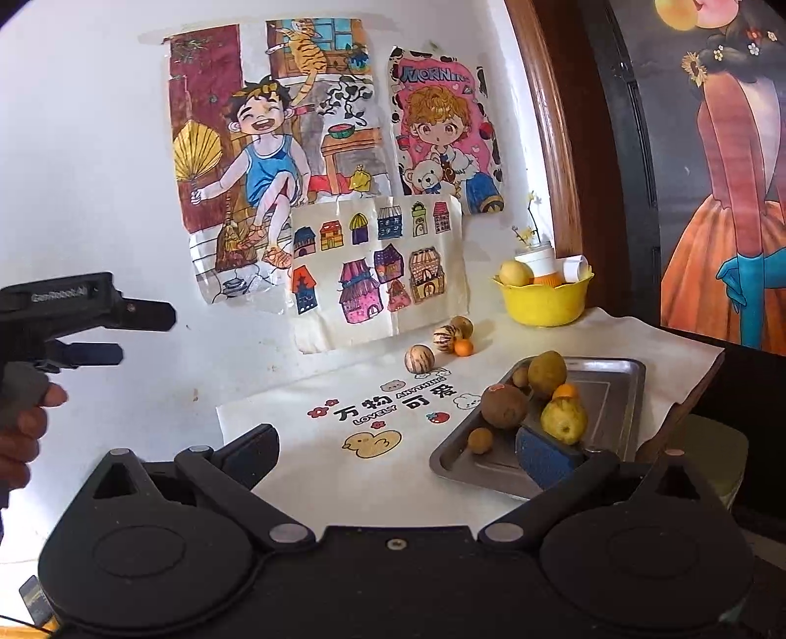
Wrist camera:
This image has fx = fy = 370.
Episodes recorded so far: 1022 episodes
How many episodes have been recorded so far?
1022 episodes have been recorded so far.

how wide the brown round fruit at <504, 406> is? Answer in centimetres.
5.6

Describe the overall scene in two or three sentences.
A black two-jawed gripper faces a table with a white printed cover, where round fruits sit on a metal tray and nearby, and a yellow bowl stands at the back. Colourful drawings hang on the white wall behind, and a large painting of a figure in an orange skirt is on the right. Part of another gripper and a hand's fingers show at the left edge.

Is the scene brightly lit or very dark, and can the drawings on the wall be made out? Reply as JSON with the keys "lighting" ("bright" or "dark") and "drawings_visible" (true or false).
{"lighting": "bright", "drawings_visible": true}

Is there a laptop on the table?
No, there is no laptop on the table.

